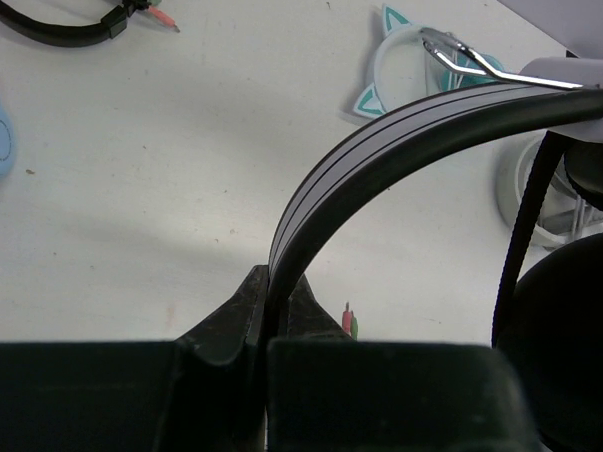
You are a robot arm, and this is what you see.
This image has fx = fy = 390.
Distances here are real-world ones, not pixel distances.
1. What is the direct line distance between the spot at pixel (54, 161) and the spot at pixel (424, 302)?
approx. 46.7 centimeters
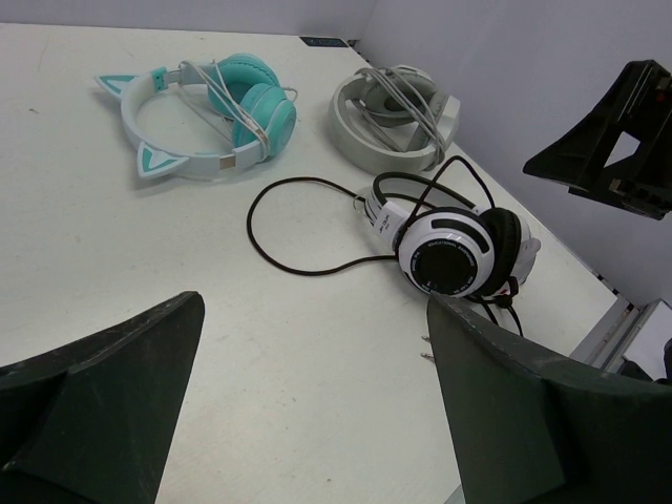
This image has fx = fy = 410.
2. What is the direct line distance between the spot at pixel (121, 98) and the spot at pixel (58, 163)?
approx. 10.5 centimeters
